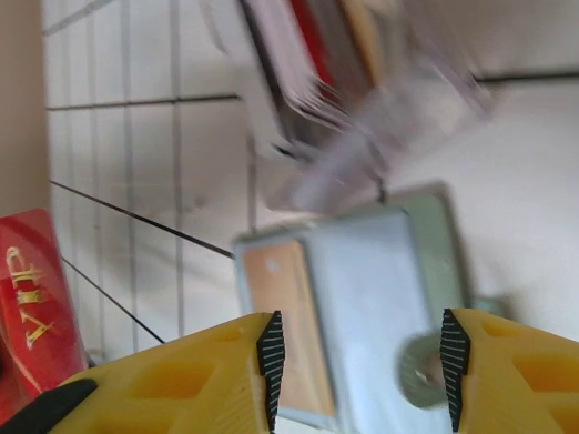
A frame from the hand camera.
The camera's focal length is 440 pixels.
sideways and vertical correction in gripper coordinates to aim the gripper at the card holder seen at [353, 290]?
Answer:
0.2 centimeters left / 6.8 centimeters down
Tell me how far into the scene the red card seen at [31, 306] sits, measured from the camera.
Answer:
About 12.6 centimeters
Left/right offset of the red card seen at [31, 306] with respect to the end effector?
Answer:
9.5 centimeters left
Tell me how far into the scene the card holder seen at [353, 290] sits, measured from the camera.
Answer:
About 20.5 centimeters
